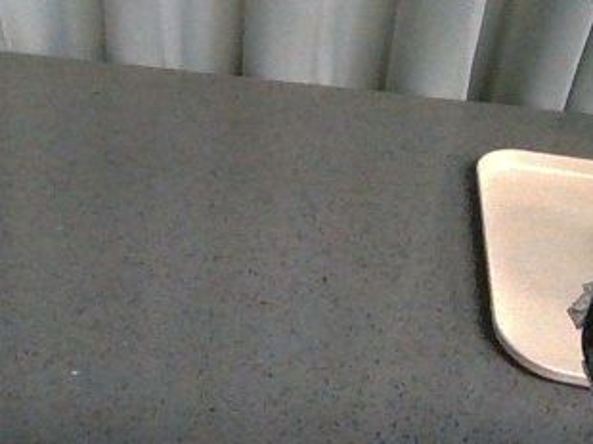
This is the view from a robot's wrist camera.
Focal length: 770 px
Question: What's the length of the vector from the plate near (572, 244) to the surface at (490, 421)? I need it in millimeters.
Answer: 178 mm

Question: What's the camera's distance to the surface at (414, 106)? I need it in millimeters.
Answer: 691 mm

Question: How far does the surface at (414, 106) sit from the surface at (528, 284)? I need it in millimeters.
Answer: 246 mm

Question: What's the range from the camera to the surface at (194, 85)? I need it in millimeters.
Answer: 689 mm

